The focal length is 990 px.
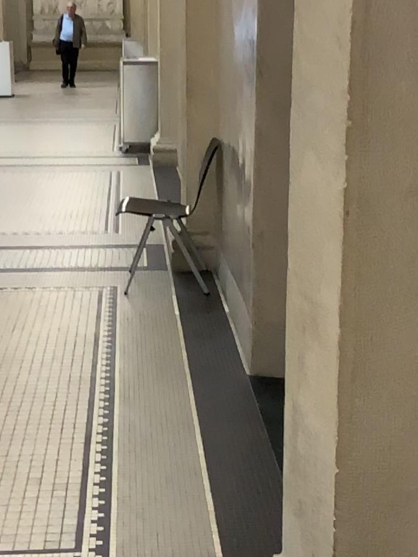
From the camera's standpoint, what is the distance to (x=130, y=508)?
10.2 ft

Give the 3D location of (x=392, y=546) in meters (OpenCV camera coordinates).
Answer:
(0.32, 0.47, 1.77)

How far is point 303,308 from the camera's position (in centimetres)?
193

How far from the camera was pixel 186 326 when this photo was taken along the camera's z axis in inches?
188

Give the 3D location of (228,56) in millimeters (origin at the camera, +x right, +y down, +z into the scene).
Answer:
(90, -1011, 4492)

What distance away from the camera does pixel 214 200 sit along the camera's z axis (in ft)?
15.8

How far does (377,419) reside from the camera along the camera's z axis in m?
1.71

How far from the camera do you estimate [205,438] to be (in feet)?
11.8

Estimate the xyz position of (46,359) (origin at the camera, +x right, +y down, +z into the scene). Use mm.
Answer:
(-712, 354, 4353)

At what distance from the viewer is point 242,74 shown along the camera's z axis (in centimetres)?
427

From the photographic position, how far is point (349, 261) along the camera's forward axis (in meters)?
1.62

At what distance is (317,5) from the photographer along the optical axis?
5.86 ft
